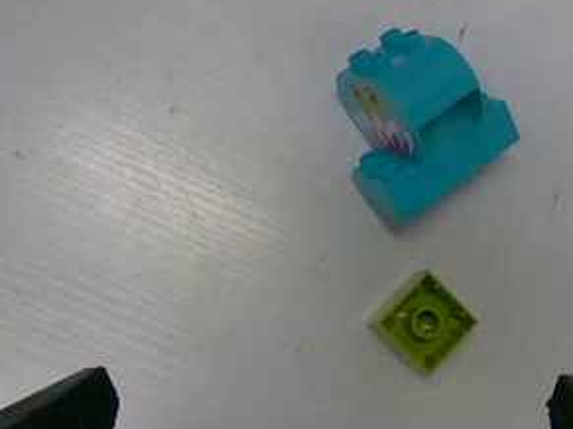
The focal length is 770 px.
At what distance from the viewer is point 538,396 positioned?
335mm

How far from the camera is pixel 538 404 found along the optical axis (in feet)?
1.098

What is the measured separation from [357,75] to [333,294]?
9.3 cm

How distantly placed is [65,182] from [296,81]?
10.6 centimetres

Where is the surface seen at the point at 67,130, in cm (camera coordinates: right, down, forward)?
(-9.0, -3.4, 33.3)

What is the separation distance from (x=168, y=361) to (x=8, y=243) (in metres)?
0.080

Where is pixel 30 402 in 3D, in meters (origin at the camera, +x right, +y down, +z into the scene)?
(-0.041, 0.031, 0.127)

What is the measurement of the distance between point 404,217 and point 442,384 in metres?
0.079

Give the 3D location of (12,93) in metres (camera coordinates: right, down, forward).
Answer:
(-0.111, -0.049, 0.334)

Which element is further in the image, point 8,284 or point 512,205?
point 512,205

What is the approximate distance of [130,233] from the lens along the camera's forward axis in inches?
13.00

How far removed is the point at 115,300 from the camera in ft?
1.070

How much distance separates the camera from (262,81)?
343 mm

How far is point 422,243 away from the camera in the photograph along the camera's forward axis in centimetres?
34.0

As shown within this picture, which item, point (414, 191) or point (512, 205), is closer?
point (414, 191)

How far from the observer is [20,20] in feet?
1.108

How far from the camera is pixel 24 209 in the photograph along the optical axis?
32.8cm

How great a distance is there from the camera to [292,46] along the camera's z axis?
13.64 inches

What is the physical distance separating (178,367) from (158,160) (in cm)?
8.7

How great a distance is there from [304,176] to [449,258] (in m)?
0.074
